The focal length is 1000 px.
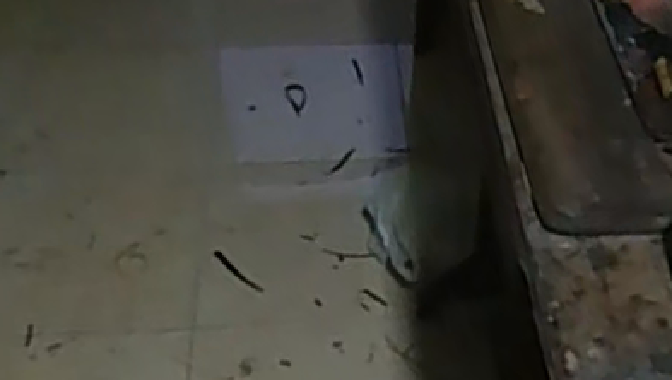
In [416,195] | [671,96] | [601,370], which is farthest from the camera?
[416,195]

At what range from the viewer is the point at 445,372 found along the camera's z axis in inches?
61.62

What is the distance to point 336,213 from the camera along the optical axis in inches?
74.30

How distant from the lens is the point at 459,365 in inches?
61.36

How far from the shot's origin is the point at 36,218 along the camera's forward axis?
6.071ft

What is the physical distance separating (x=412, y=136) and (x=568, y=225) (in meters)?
1.203

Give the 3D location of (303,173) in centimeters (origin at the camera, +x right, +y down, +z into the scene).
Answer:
(-6.1, -3.3, 198.1)

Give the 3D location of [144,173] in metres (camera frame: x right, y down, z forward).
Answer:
(-0.364, -0.033, 1.967)

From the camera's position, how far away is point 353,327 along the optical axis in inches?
65.90

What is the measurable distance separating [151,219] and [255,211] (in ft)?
0.619

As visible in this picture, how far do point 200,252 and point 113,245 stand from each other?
0.485 feet

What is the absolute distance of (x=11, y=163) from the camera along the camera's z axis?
1936 millimetres

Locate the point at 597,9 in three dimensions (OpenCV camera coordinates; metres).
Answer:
(0.270, -0.186, 1.008)

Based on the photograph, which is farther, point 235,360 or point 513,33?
point 235,360

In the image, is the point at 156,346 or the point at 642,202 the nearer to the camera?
the point at 642,202

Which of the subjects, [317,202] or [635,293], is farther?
[317,202]

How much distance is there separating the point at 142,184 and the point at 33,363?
0.448 metres

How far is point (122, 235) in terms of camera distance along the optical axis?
71.32 inches

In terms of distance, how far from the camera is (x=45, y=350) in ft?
5.341

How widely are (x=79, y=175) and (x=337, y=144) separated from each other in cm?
49.7

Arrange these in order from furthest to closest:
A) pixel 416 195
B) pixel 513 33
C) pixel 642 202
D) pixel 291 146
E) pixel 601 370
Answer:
pixel 291 146, pixel 416 195, pixel 513 33, pixel 642 202, pixel 601 370

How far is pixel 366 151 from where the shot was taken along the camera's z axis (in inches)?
79.50

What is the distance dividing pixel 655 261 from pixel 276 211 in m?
1.187
